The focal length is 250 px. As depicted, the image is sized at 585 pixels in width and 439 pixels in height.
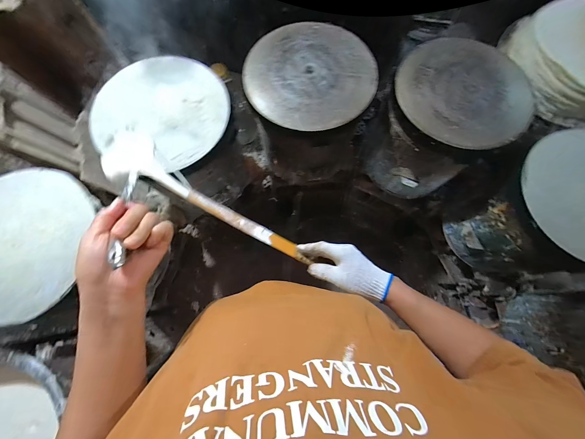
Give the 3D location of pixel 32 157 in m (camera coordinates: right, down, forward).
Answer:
(-0.896, -0.214, 0.863)

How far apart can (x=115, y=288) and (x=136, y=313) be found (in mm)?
38

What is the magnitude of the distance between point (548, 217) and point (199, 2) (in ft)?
3.903

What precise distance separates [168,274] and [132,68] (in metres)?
0.808

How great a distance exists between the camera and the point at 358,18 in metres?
1.106

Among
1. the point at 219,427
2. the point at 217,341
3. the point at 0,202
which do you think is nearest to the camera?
the point at 219,427

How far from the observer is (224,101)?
0.646m

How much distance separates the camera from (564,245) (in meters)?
0.637

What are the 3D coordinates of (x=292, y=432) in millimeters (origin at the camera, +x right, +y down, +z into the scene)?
(0, 150, 177)

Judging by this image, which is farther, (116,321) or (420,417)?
(116,321)

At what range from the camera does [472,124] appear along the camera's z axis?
58.5cm

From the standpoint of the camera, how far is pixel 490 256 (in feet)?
2.447

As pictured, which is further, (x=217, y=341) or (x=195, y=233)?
(x=195, y=233)

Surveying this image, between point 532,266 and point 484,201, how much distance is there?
240 mm

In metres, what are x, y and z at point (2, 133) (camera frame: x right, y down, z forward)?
(-0.905, -0.267, 0.782)

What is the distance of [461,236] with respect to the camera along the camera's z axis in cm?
80.9

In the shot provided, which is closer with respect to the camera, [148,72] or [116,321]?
[116,321]

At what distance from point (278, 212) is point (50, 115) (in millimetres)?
1015

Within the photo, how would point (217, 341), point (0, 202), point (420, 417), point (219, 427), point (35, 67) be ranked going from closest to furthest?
1. point (219, 427)
2. point (420, 417)
3. point (217, 341)
4. point (0, 202)
5. point (35, 67)

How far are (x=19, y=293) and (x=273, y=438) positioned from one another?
68.3cm

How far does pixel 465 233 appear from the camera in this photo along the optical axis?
784mm

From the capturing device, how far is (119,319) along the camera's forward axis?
0.882 feet

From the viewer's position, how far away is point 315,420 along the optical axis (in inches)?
7.32
